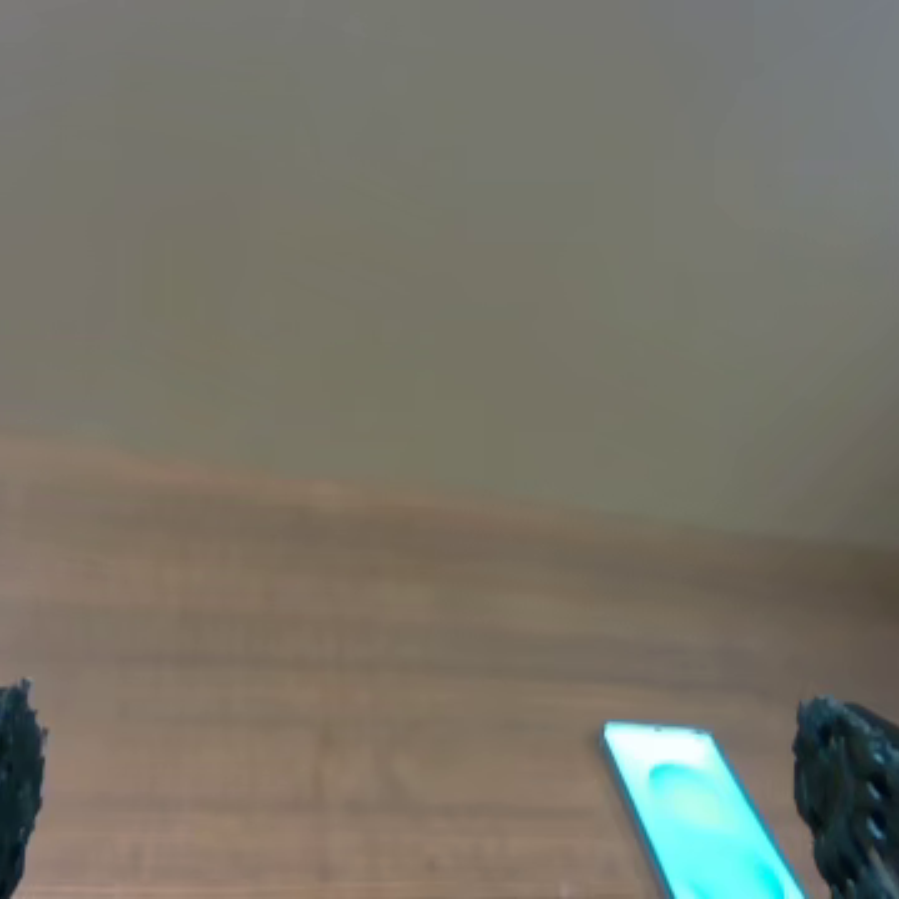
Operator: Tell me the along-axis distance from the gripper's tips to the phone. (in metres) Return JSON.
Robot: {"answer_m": 0.197}
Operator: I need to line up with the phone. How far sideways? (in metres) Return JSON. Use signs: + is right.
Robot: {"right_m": 0.133}
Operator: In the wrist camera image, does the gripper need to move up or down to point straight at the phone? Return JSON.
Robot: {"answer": "down"}
